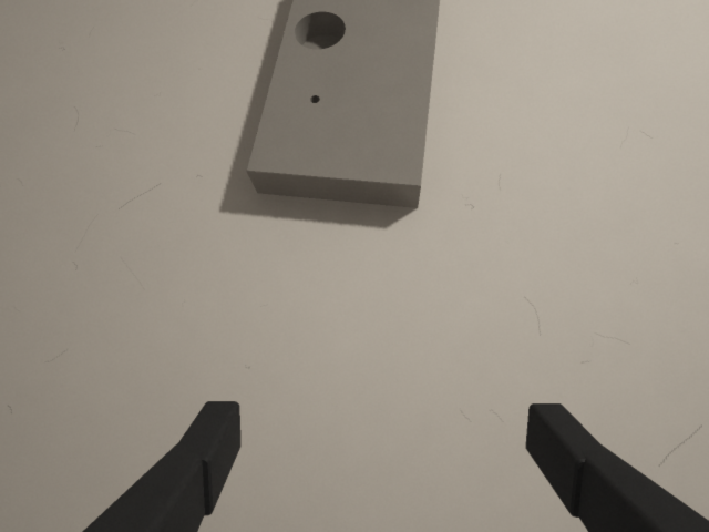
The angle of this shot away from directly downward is 22 deg.
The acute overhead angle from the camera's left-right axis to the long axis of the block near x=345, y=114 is 82 deg.
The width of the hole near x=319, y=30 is 41 mm.
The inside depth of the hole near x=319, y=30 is 22 mm.
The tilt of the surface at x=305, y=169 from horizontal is 0 deg.
